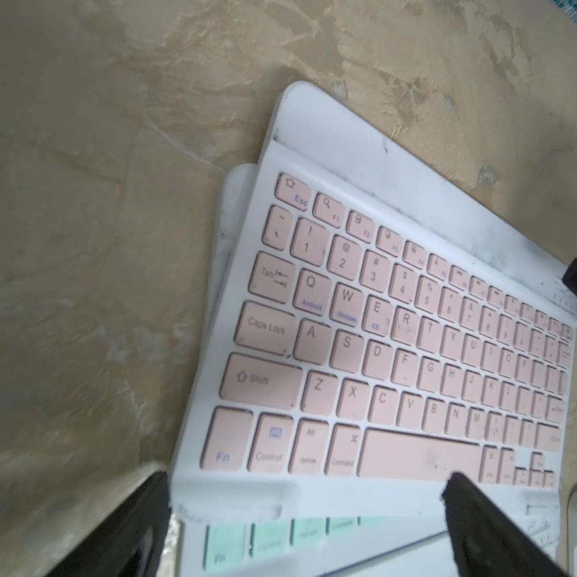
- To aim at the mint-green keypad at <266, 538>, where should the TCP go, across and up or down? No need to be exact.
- 2 cm to the left and 4 cm down in the tool frame.
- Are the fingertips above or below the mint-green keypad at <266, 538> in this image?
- In the image, the fingertips are above the mint-green keypad at <266, 538>.
